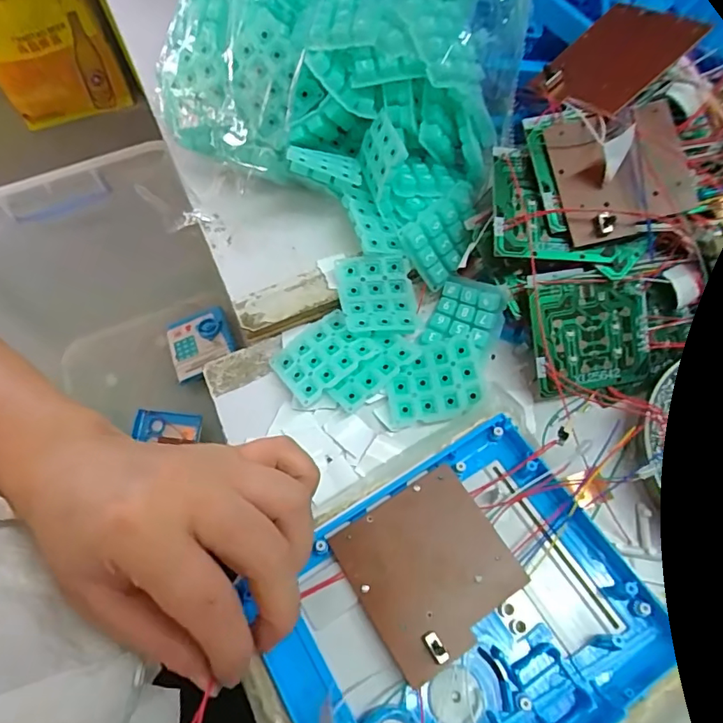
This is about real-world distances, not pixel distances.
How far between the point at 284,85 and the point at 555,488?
11.67 inches

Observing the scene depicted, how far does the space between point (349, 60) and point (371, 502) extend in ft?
0.889

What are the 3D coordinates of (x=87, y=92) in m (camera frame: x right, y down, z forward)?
(-0.733, -0.719, 1.347)

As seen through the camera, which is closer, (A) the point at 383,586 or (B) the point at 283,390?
(A) the point at 383,586

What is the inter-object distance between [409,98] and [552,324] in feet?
0.578

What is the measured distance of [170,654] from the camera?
7.82 inches

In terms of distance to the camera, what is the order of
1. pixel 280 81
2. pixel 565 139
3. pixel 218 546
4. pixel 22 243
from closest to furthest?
pixel 218 546
pixel 565 139
pixel 280 81
pixel 22 243

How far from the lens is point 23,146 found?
1.543m

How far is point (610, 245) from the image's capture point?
0.295 metres

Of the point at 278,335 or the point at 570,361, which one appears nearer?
the point at 570,361

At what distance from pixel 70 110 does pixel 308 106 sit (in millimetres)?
1370

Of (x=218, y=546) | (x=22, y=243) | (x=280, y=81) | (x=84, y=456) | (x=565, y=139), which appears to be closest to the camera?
(x=218, y=546)

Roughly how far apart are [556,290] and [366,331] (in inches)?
4.62

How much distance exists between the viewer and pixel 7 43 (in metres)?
1.200

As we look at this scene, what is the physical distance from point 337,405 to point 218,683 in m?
0.158

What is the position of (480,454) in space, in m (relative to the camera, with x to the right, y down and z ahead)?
(0.064, 0.050, 0.272)

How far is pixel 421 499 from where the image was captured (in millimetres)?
257

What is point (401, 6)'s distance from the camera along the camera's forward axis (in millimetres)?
319

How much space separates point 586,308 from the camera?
0.997ft

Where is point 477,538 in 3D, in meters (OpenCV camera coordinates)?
(0.057, 0.087, 0.248)

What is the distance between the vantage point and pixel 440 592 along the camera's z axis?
0.778 feet

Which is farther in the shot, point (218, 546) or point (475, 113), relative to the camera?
point (475, 113)

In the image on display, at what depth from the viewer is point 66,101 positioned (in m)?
1.350
